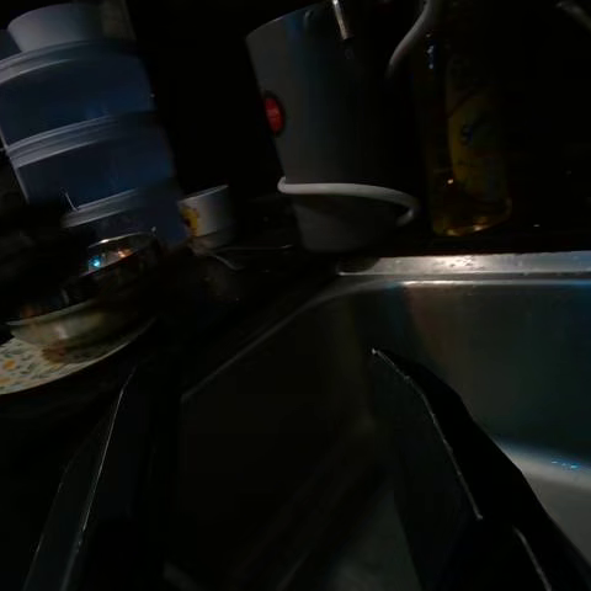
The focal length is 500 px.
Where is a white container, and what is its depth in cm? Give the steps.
Location: (73, 21)
Edges: (11, 33), (100, 17)
Size in pixels = sqrt((100 - 11)^2 + (33 - 17)^2) = 90 px
Actual size: about 12.8 cm
Depth = focal length * actual size / size in pixels = 500 * 12.8 / 90 = 71.1 cm
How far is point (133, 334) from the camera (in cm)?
45.6
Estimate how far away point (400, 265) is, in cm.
50.0
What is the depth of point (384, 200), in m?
0.48
